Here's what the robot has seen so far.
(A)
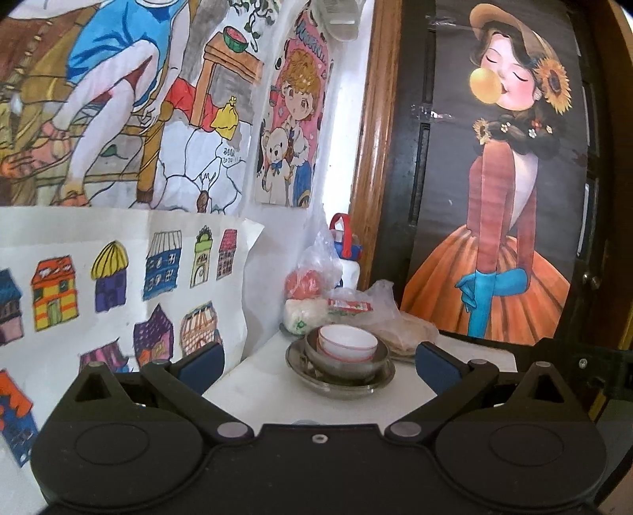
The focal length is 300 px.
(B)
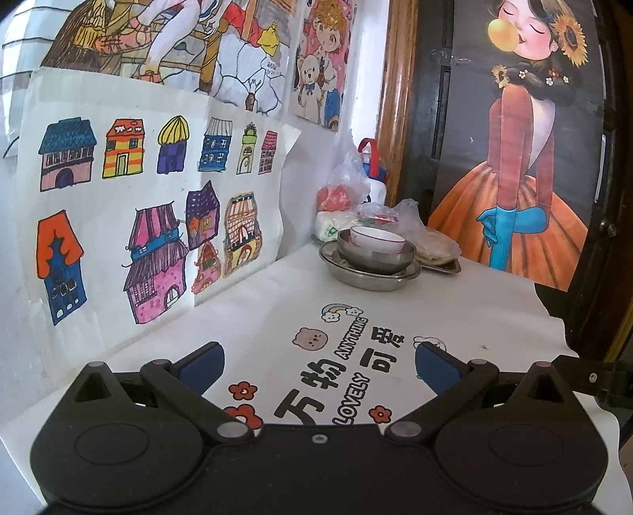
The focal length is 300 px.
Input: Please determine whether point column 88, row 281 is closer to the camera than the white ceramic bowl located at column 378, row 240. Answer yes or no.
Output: Yes
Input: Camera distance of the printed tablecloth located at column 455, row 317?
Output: 38.6 cm from the camera.
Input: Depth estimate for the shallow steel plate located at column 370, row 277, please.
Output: The shallow steel plate located at column 370, row 277 sits about 40.8 cm away.
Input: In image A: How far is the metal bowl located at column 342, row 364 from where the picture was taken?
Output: I'd estimate 38.7 cm.
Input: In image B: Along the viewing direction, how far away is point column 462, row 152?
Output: 81.4 cm from the camera.
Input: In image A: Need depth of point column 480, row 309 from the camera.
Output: Roughly 87.0 cm.
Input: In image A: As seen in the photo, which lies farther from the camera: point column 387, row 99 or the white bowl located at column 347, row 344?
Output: point column 387, row 99
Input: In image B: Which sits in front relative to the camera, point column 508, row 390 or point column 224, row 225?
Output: Looks like point column 508, row 390.
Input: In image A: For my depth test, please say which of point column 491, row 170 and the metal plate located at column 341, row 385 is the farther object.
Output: That's point column 491, row 170.
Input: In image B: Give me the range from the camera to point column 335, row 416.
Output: Its depth is about 21.0 cm.
